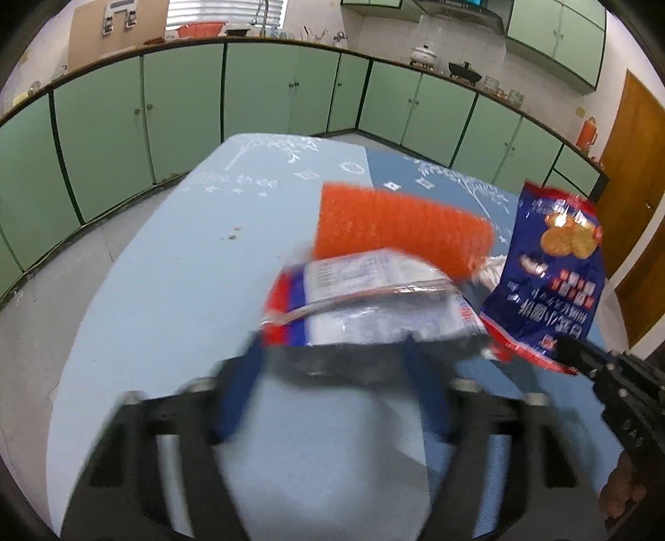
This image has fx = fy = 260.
Could you estimate how far pixel (373, 81) is from the camera, in feet?
Approximately 5.7 feet.
Say the depth of pixel (151, 166). In feet, please.
Estimated at 3.1 feet.
Compared with pixel (478, 164), is pixel (341, 308) farther from the camera? (Y/N)
N
depth of pixel (165, 154)
In feet, please.
It's 3.2 feet away.
Which is nearer in depth, pixel (358, 140) or pixel (301, 102)?
Pretty sure it's pixel (301, 102).
